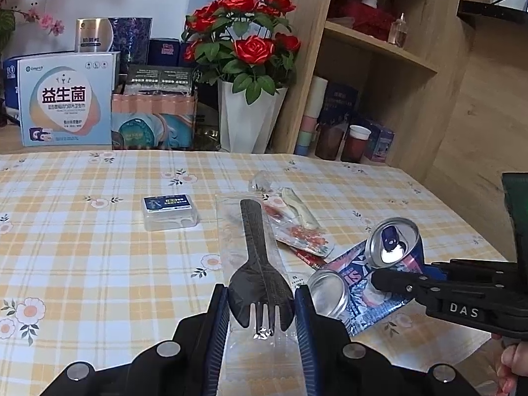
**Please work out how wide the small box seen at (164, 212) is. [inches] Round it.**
2 in

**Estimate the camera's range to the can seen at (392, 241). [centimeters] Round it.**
25 cm

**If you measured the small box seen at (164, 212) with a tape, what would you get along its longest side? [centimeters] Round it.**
8 cm

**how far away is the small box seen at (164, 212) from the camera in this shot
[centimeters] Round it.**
42 cm

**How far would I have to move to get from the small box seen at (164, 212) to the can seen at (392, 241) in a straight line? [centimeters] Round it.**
30 cm

